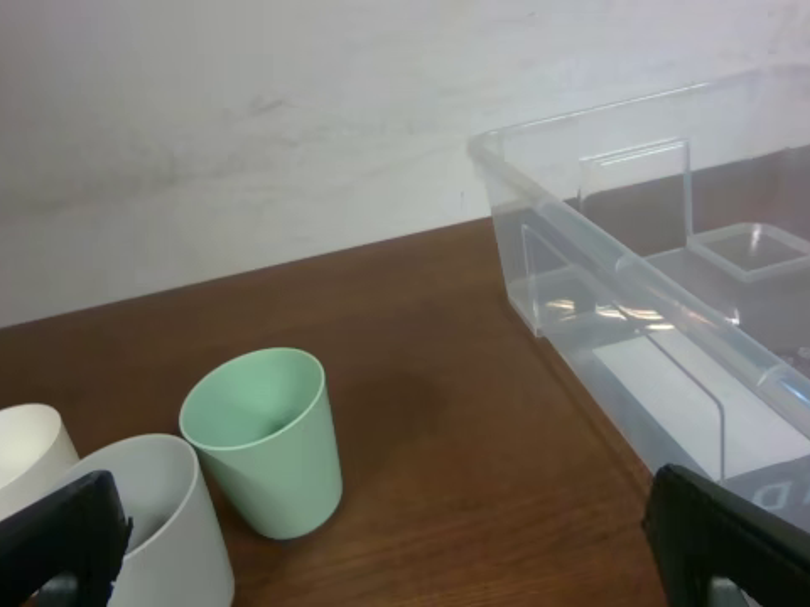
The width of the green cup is 0.066 m.
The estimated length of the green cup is 0.101 m.
